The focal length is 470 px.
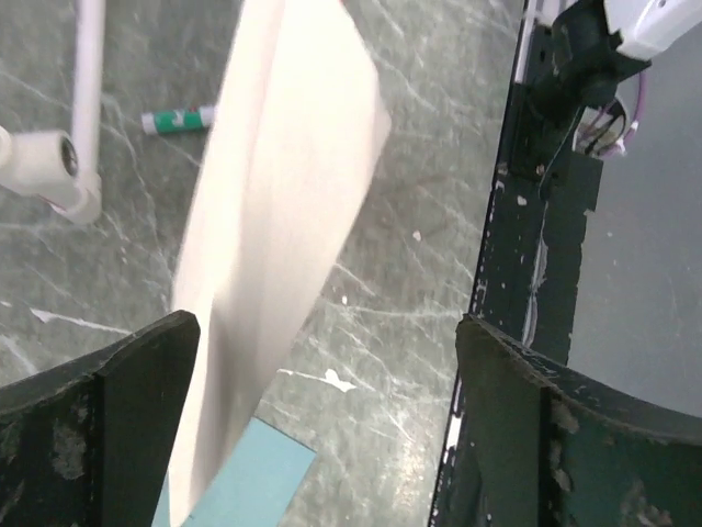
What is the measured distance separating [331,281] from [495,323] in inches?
7.25

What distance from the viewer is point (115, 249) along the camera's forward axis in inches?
18.75

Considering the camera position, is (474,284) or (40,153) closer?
(40,153)

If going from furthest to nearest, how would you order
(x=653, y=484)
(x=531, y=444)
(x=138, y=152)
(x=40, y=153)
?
(x=138, y=152) > (x=40, y=153) > (x=531, y=444) > (x=653, y=484)

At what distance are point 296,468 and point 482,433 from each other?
0.39m

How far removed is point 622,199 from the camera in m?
0.56

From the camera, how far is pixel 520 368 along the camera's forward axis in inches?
3.86

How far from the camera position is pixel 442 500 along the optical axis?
1.569 ft

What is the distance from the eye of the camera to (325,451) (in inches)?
18.55

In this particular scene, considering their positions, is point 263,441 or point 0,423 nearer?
point 0,423

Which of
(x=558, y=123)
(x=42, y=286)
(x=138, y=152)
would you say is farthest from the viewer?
(x=558, y=123)

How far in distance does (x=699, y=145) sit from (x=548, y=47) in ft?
0.74

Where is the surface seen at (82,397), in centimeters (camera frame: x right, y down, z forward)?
(-4.9, 2.5, 8.5)

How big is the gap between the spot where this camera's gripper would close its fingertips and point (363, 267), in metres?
0.36

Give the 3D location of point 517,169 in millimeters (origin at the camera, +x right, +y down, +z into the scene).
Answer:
(191, -108, 549)

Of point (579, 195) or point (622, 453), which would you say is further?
point (579, 195)

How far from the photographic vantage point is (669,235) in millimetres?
566

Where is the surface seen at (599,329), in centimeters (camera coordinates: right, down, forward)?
(27.8, 7.4, 53.1)

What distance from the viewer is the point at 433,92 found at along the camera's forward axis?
1.828 feet

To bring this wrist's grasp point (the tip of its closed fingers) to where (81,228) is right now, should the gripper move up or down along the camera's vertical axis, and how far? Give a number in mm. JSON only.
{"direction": "up", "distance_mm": 54}

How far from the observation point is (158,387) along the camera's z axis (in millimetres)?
119

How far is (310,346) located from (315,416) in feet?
0.23

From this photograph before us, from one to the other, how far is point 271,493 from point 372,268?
0.25 metres

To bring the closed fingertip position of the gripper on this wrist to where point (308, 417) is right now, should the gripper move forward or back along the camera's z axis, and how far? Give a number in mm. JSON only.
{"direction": "forward", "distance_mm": 326}

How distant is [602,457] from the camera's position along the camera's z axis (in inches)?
2.58

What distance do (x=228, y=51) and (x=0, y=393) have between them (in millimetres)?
523

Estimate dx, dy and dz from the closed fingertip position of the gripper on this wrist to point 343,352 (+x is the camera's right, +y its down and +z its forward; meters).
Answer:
(0.001, 0.074, 0.341)
